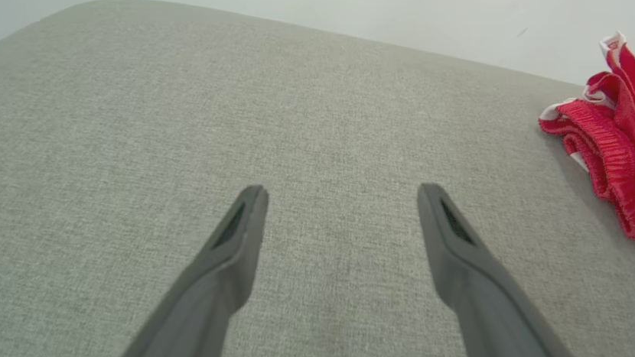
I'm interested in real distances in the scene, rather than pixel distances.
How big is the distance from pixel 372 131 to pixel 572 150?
155mm

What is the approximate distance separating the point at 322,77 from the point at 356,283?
0.187 meters

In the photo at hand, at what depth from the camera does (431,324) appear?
172 mm

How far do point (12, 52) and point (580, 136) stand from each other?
0.452 m

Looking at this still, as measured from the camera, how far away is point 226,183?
21.1 centimetres

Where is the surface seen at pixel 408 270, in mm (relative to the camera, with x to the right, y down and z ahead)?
(44, 45, 188)

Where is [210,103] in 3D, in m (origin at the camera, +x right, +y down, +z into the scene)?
(-0.076, -0.052, 0.261)

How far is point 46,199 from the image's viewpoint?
18.9cm

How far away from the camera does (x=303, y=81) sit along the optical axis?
0.985 feet

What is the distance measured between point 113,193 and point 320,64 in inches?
8.03

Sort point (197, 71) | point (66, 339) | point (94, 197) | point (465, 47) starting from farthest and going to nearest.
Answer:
point (465, 47), point (197, 71), point (94, 197), point (66, 339)

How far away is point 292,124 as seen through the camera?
0.255 meters

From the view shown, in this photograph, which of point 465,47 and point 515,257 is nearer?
point 515,257

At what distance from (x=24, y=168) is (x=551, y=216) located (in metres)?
0.302

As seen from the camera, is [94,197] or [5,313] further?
[94,197]

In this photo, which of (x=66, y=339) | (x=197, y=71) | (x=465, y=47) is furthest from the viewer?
(x=465, y=47)

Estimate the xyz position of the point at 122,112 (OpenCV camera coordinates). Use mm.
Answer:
(-128, -43, 244)

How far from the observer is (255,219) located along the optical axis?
9.1 centimetres

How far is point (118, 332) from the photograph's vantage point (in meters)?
0.152

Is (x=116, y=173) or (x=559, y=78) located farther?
(x=559, y=78)

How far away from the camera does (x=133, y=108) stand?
0.249 metres

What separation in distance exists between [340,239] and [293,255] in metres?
0.025

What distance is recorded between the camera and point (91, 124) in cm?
23.3
